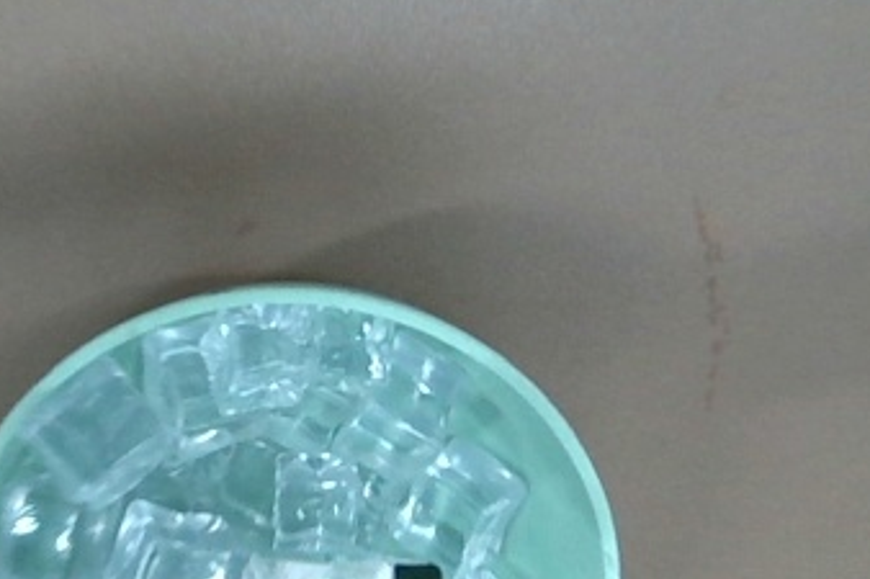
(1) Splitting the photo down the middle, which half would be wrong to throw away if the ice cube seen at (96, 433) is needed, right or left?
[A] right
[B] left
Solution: [B] left
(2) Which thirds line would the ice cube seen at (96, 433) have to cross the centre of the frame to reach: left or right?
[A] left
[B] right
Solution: [B] right
